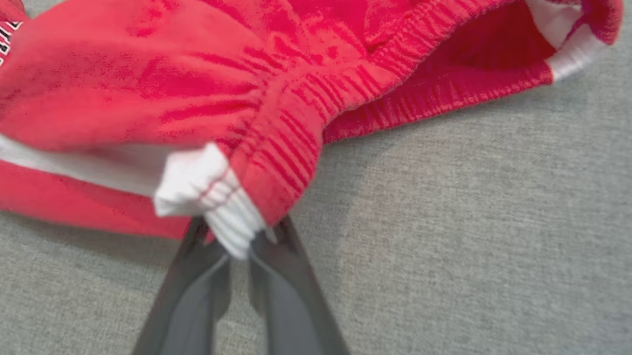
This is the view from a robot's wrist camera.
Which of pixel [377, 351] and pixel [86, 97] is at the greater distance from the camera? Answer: Pixel [377, 351].
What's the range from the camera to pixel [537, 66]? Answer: 6.7 inches.
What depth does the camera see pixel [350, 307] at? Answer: 5.9 inches.
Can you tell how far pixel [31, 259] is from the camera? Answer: 6.4 inches.
